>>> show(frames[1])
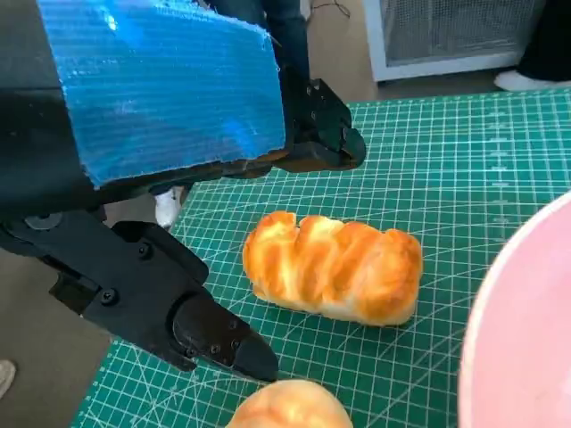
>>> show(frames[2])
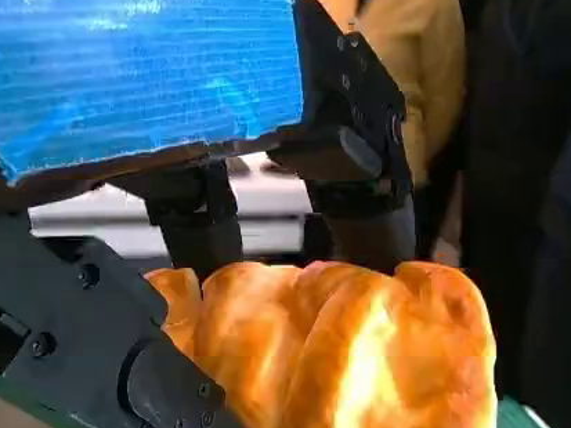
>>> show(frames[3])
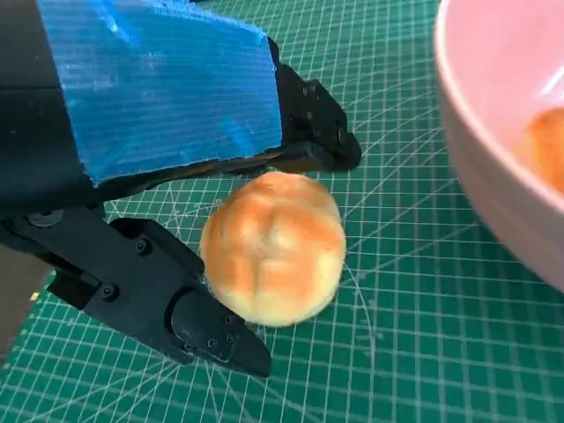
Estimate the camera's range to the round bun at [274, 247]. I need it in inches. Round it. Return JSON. {"estimate_in": 6}
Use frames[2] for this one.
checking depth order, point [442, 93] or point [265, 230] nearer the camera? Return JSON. {"estimate": "point [265, 230]"}
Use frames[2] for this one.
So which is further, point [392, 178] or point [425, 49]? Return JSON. {"estimate": "point [425, 49]"}
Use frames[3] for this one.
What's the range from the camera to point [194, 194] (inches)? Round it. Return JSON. {"estimate_in": 9}
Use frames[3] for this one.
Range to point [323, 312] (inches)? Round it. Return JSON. {"estimate_in": 7}
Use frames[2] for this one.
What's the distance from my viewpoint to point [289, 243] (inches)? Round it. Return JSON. {"estimate_in": 41}
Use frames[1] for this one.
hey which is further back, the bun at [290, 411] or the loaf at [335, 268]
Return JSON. {"estimate": "loaf"}
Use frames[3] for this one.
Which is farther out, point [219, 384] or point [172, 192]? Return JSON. {"estimate": "point [172, 192]"}
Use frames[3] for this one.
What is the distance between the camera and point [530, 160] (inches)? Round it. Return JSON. {"estimate_in": 5}
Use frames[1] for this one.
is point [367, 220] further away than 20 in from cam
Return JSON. {"estimate": false}
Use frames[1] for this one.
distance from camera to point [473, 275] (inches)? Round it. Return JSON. {"estimate_in": 8}
